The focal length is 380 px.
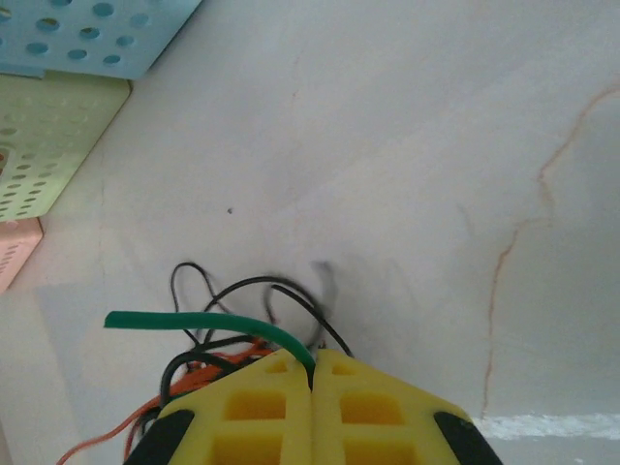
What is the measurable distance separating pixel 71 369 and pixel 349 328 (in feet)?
1.115

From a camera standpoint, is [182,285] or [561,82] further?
[182,285]

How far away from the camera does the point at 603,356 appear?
100 millimetres

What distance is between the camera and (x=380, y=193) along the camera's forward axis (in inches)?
5.24

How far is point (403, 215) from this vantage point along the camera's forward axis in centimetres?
12.9

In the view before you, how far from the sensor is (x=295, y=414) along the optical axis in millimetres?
64

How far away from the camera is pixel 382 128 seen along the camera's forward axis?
5.08 inches

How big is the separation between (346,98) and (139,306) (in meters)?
0.202

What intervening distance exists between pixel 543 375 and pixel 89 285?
313mm

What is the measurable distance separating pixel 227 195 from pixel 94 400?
0.914 feet

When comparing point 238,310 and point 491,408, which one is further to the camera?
point 238,310

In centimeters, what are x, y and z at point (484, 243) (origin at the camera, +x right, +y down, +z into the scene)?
(5.3, 0.3, 11.4)

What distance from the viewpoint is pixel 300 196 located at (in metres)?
0.155

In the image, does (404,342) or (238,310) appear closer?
(404,342)

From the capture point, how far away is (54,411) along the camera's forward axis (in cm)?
42.2

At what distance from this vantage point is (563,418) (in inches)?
4.26

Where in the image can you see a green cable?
(213, 325)

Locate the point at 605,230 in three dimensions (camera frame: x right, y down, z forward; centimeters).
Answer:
(7.6, -0.1, 9.6)
